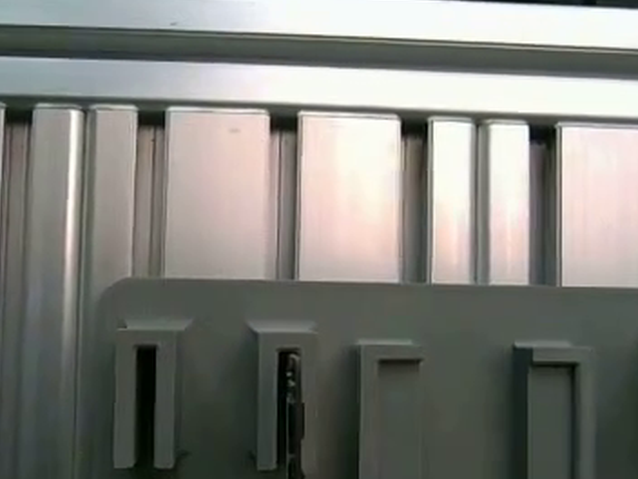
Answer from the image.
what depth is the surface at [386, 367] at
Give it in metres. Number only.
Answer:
0.199
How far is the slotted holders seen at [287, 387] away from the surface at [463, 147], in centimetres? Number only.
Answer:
9.3
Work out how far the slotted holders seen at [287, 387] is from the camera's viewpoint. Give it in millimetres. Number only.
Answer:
184
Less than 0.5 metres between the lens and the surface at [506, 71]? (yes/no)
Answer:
yes
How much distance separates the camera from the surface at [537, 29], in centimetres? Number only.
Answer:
23.2
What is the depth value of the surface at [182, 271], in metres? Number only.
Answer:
0.208
